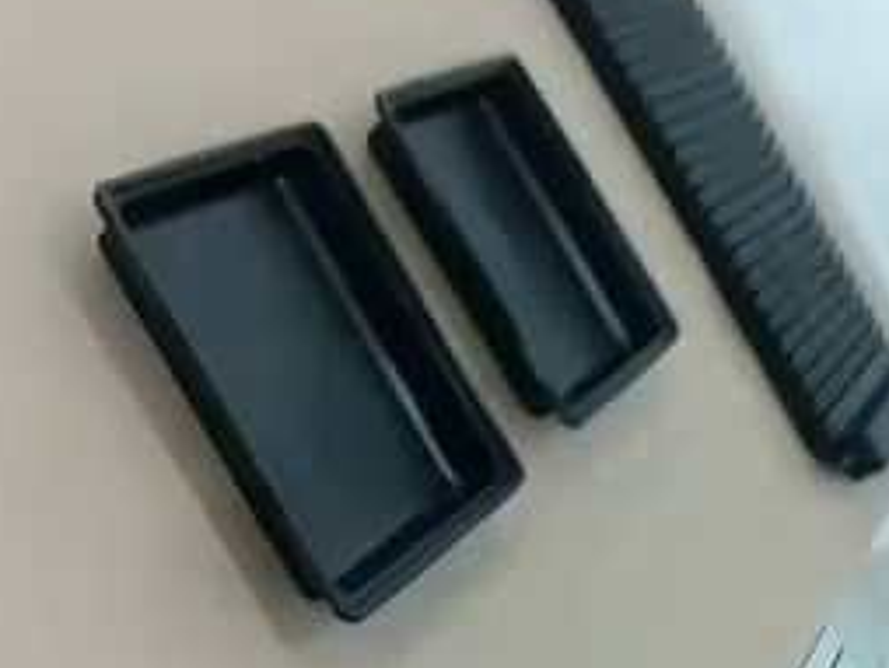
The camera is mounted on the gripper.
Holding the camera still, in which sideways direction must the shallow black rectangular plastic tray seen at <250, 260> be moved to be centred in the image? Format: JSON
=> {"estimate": "right"}
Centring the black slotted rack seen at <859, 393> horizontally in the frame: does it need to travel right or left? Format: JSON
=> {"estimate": "left"}
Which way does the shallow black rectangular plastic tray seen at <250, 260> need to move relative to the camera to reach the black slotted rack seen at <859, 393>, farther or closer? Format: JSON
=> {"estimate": "farther"}
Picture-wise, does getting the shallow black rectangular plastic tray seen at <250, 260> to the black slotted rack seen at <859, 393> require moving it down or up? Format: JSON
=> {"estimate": "down"}
